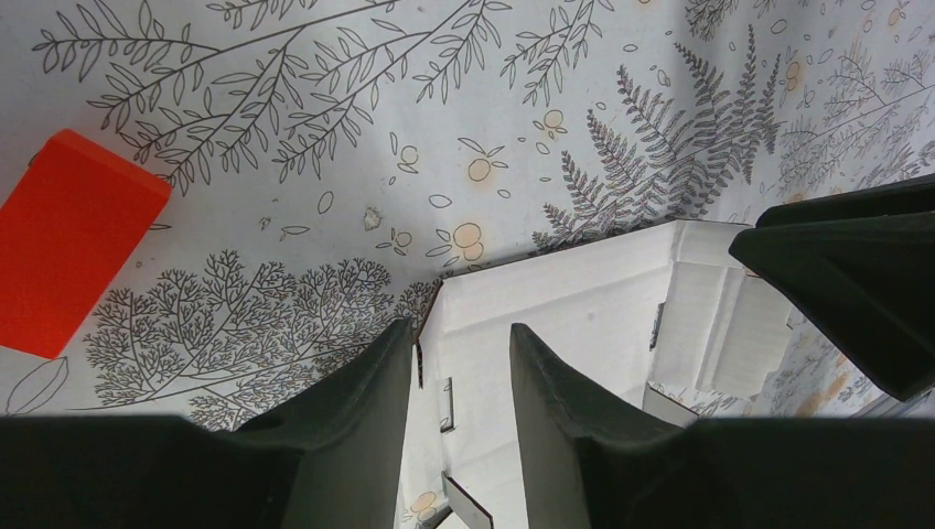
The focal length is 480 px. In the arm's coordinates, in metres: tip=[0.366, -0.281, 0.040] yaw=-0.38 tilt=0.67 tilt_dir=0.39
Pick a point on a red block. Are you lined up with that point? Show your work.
Red block: pixel (86, 203)
Going straight down, the gripper lands at: (421, 289)
Error right in the picture ≈ -0.086 m
Error up in the picture ≈ 0.049 m
Picture right, in the arm's axes = (cos(yaw), sin(yaw)) = (cos(-0.38), sin(-0.38)) = (0.929, -0.371)
Picture up, in the arm's axes = (-sin(yaw), cos(yaw)) = (0.371, 0.929)
Move = error right × picture right + error up × picture up = -0.086 × (0.929, -0.371) + 0.049 × (0.371, 0.929) = (-0.062, 0.077) m
New position = tip + move = (0.366, -0.281) + (-0.062, 0.077) = (0.304, -0.204) m
Distance to move = √((-0.062)² + 0.077²) = 0.099 m
Lined up (within 0.02 m)? 0.099 ≥ 0.02, so no
